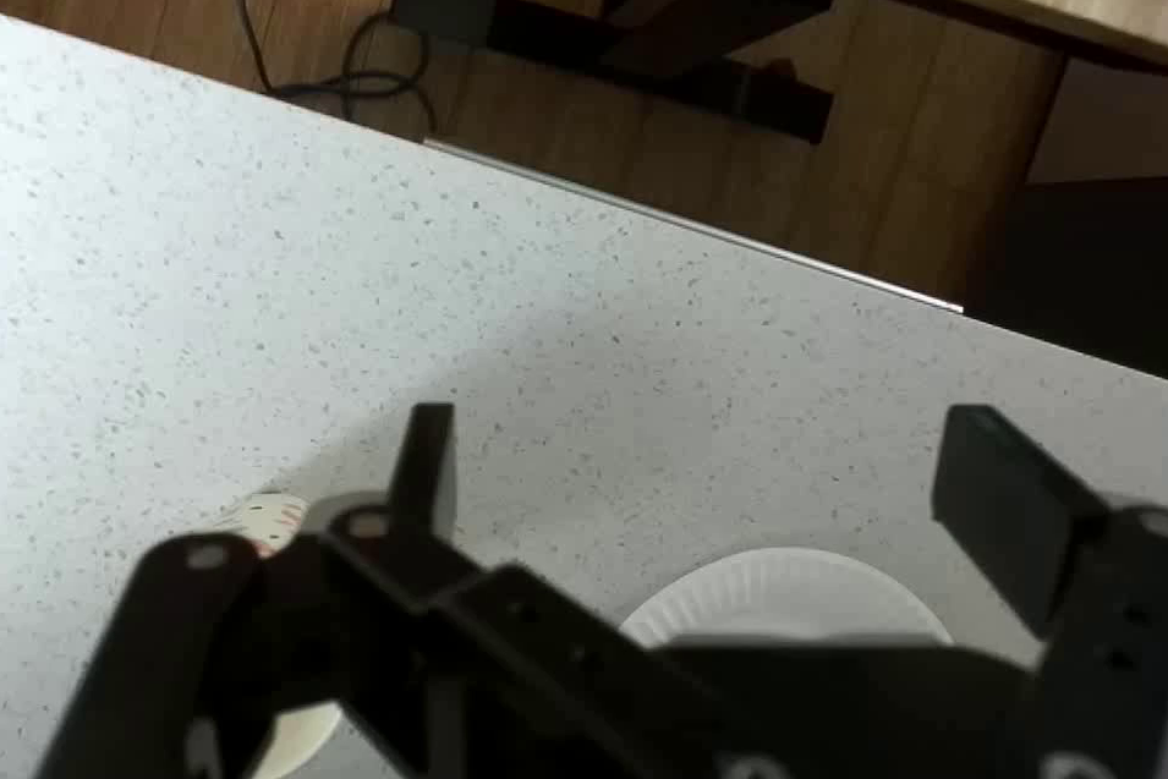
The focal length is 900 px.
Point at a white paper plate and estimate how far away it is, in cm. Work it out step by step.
Location: (795, 593)
Edge pixels: (649, 598), (912, 594)
Apparent size = sqrt((912 - 649)**2 + (598 - 594)**2) = 263 px
Real size ~ 13.6 cm
Distance = focal length * real size / apparent size = 900 * 13.6 / 263 = 46.5 cm
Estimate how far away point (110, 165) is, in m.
0.38
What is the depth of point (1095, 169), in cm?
123.0
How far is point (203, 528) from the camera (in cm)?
40.5
